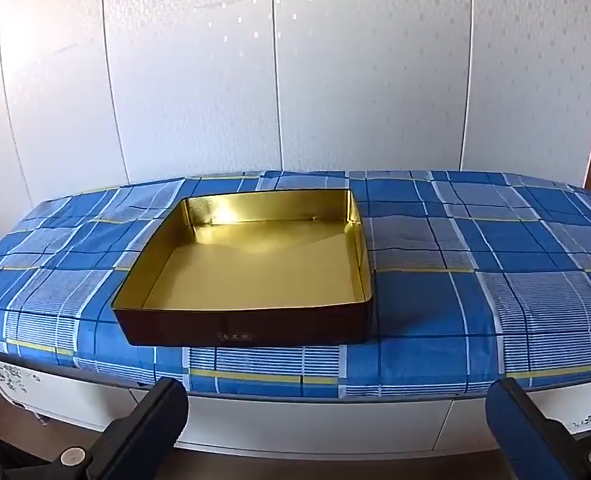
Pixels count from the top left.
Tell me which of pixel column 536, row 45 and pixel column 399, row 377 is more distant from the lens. pixel column 536, row 45
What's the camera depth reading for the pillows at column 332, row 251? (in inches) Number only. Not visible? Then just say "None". None
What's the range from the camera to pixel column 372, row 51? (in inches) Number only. 25.4
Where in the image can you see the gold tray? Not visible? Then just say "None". column 249, row 267
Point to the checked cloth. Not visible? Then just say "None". column 522, row 285
